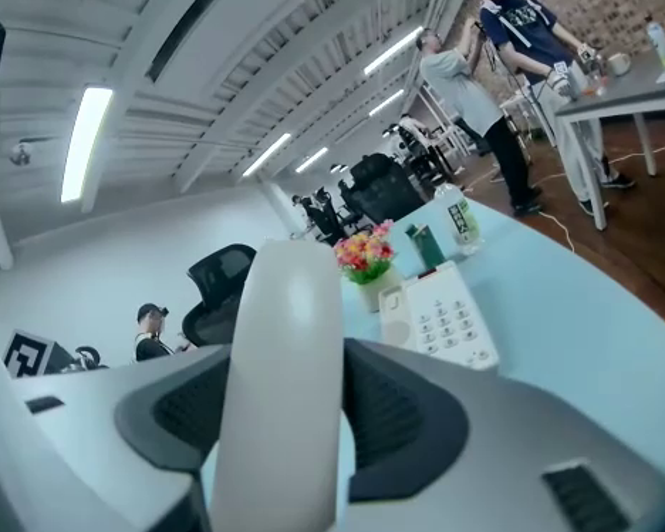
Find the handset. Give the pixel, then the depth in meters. column 283, row 397, 0.09 m
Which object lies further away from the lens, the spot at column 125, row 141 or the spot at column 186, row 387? the spot at column 125, row 141
